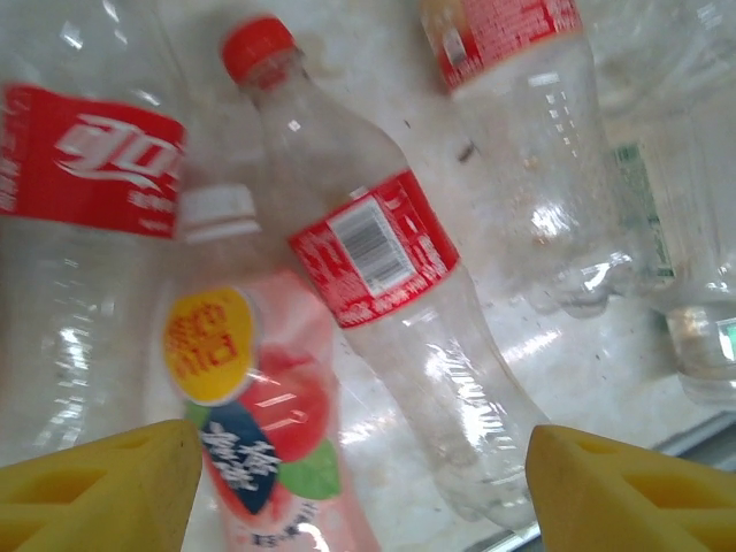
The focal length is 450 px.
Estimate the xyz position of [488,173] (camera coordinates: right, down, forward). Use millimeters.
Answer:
(68, -57, 241)

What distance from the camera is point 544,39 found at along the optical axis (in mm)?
179

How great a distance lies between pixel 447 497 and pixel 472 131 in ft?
0.615

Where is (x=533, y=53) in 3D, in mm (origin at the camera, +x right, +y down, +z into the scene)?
(70, -91, 181)

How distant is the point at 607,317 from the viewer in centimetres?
26.0

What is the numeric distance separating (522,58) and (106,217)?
17.1 cm

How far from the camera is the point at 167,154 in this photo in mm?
167

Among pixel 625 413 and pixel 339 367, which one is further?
pixel 625 413

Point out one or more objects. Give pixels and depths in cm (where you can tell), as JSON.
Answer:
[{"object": "pink bottle", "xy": [259, 427], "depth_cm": 16.4}, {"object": "clear red-label bottle", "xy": [374, 246]}]

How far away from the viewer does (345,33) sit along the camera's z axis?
8.81 inches

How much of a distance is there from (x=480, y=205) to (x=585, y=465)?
0.606 ft

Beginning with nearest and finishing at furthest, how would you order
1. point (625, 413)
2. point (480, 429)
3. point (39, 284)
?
point (39, 284) < point (480, 429) < point (625, 413)

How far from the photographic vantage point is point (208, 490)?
22.2 cm

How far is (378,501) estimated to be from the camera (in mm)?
240

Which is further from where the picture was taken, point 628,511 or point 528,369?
point 528,369

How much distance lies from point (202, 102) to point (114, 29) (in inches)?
1.94

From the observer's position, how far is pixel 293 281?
180 millimetres

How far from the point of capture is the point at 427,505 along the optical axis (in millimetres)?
245
